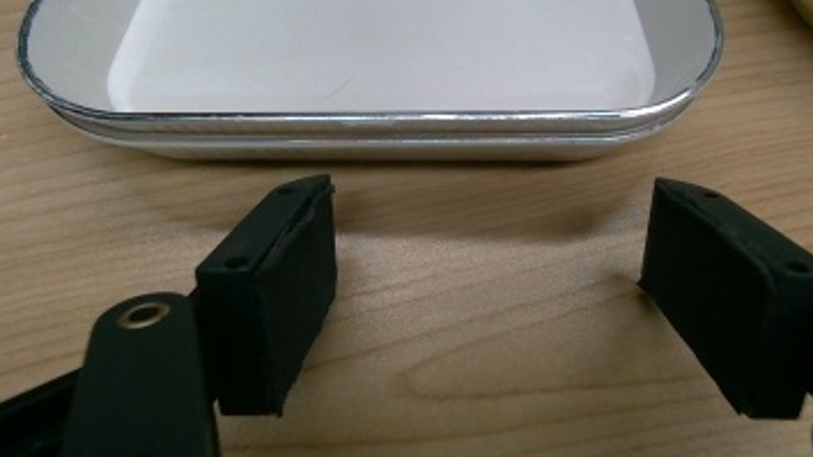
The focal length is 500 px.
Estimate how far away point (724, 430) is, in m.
0.092
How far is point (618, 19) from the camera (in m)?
0.140
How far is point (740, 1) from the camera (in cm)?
15.5
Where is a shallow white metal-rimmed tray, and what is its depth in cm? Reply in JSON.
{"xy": [421, 33], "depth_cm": 13.6}
